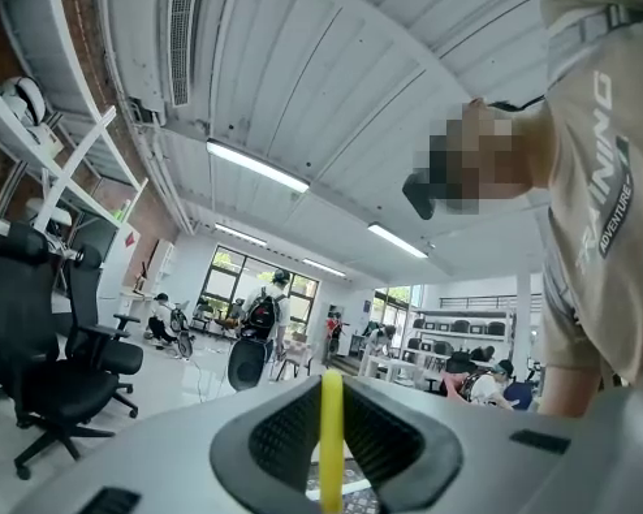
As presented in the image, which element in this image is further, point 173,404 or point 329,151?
point 329,151

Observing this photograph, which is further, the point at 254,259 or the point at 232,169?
the point at 254,259

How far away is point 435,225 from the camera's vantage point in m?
2.73

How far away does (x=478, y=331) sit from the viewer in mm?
2514

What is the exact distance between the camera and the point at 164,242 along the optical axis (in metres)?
3.78

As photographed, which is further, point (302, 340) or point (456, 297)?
point (456, 297)

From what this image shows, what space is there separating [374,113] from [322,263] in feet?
12.46

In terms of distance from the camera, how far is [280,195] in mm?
3141

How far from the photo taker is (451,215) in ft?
7.92

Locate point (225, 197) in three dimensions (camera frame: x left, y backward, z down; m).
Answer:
(1.824, -3.555, -1.174)

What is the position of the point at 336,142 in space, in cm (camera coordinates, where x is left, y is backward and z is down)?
(-15.1, -199.1, -124.0)

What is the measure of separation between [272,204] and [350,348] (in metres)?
4.04

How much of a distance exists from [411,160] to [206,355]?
4.32 metres

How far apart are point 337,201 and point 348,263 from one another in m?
2.29

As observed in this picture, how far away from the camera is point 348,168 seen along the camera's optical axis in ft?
7.52

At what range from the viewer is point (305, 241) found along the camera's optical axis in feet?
14.54

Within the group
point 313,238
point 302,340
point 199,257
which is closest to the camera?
point 302,340

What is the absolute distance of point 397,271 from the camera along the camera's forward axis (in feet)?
15.41

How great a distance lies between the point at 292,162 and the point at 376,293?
12.622 feet

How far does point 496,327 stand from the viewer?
2.27m

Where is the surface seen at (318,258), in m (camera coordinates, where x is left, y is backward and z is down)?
(0.085, -5.049, 0.030)

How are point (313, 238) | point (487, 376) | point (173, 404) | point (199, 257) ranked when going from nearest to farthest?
point (173, 404)
point (487, 376)
point (313, 238)
point (199, 257)

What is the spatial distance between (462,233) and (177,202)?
5022 millimetres
